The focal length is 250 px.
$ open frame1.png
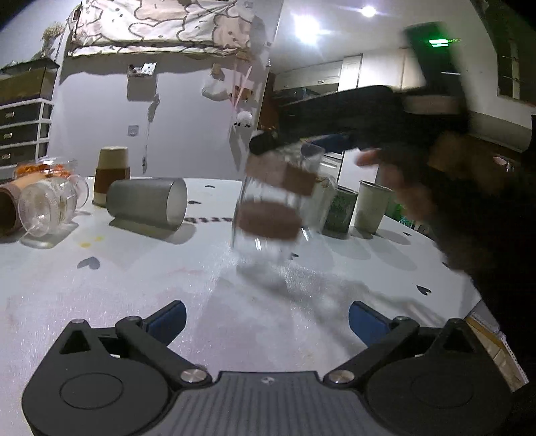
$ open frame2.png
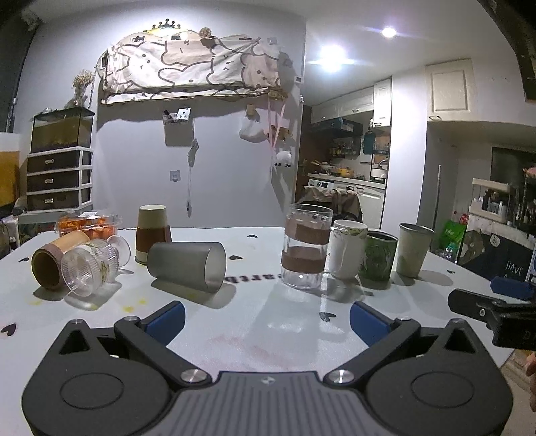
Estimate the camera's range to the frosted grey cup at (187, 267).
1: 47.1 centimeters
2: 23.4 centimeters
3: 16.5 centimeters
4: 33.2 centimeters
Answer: 4
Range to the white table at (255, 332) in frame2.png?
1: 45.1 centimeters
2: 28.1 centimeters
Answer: 2
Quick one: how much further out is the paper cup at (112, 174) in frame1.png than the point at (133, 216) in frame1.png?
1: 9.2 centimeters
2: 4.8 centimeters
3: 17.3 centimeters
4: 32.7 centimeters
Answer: 2
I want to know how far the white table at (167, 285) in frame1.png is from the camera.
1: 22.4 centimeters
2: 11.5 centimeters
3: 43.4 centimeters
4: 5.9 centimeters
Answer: 1
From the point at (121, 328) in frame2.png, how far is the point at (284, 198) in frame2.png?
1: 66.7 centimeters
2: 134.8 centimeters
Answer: 2
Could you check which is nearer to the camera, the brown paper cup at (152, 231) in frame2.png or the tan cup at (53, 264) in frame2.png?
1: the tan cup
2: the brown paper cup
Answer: 1
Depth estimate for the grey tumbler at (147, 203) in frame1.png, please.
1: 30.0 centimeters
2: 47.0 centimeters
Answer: 1
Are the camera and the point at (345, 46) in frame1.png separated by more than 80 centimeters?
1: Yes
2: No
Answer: 1
